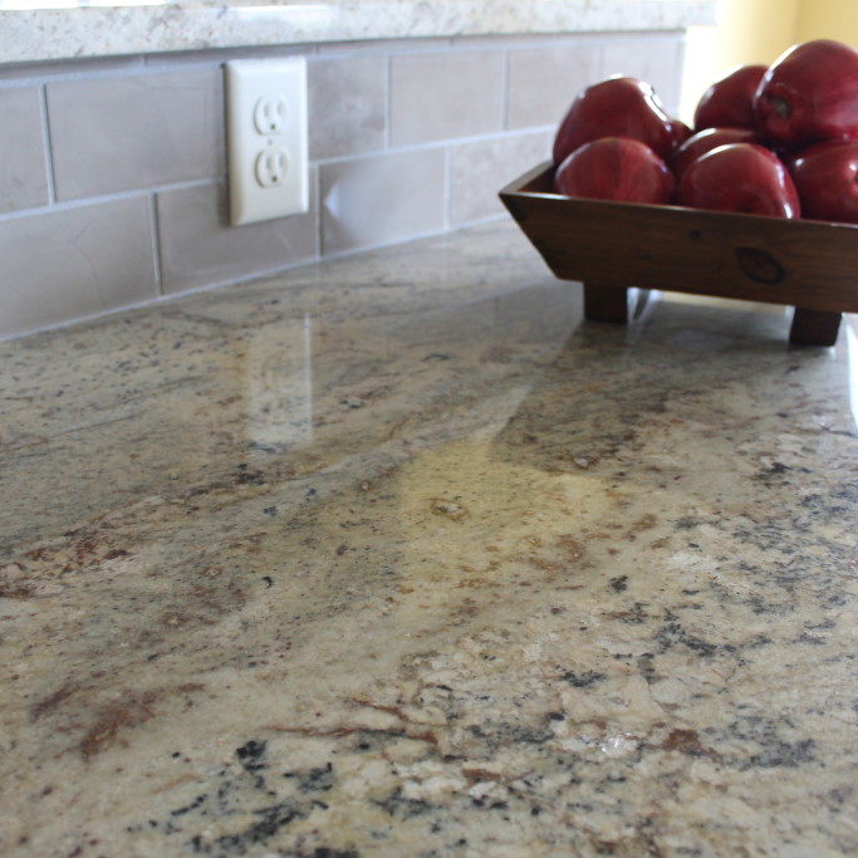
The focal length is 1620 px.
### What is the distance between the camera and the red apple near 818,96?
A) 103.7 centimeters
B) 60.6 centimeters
A)

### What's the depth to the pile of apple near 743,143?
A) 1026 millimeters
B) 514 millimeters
A)

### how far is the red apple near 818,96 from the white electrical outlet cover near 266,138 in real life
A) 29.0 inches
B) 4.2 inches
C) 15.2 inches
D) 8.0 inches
C)

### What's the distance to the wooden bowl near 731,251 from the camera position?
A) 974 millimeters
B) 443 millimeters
A)

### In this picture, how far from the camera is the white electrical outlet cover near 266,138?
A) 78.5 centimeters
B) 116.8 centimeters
B)

